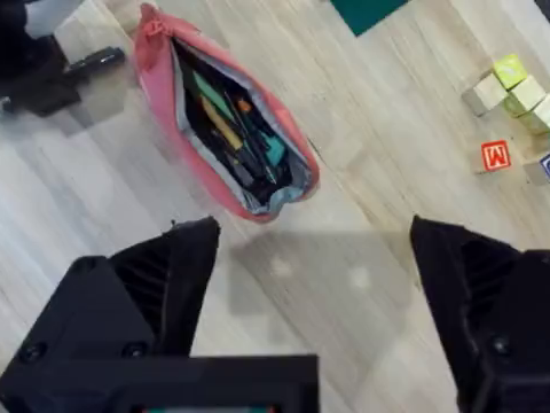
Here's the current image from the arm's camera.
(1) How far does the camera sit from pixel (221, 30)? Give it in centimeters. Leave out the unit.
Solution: 45.6
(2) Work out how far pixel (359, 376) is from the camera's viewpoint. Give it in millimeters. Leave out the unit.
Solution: 445
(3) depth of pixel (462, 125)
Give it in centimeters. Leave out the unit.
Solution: 45.7
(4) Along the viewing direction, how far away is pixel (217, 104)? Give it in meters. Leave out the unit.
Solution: 0.420
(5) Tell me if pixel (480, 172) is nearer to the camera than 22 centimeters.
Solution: no
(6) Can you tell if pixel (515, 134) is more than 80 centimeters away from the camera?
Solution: no
